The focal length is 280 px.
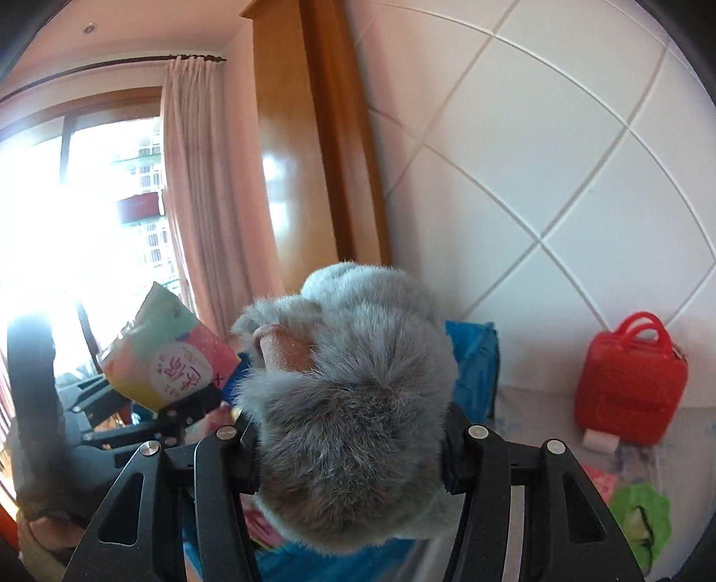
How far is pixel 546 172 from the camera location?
47.9 centimetres

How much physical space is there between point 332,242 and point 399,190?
0.251 meters

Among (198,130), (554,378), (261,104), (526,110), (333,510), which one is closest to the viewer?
(333,510)

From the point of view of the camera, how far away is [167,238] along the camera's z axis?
1.296 metres

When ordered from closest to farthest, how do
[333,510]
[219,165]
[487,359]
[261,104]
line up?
1. [333,510]
2. [487,359]
3. [261,104]
4. [219,165]

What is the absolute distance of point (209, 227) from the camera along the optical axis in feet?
4.015

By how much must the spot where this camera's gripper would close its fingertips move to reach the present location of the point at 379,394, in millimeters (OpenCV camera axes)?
(8, -8, -45)

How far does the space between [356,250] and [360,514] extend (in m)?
0.761

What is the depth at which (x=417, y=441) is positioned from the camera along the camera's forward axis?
0.261ft

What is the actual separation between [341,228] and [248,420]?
0.738 m

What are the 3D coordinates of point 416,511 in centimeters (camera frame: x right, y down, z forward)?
(2.3, 7.4, 7.6)

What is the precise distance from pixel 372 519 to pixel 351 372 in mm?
51

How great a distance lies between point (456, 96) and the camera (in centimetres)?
54.2

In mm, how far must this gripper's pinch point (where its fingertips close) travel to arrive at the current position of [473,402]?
290

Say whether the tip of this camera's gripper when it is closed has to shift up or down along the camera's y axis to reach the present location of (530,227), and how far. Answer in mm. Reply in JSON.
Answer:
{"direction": "up", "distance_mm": 224}

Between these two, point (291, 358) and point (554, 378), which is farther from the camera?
point (554, 378)

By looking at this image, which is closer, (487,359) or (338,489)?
(338,489)

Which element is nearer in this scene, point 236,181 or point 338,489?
point 338,489

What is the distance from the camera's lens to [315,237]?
81.4cm

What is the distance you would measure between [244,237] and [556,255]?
1.390m

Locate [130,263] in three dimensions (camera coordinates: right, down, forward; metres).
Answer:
(-1.217, -0.225, 1.148)

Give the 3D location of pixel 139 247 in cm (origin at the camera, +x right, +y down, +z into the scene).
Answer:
(-117.4, -31.4, 117.7)

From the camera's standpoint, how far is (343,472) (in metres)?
0.072

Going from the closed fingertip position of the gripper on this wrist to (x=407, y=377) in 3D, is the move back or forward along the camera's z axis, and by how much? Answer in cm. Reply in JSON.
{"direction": "back", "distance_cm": 4.0}

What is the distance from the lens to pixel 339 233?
2.553ft

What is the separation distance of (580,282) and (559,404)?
0.325 metres

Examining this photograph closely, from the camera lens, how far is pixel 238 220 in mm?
1366
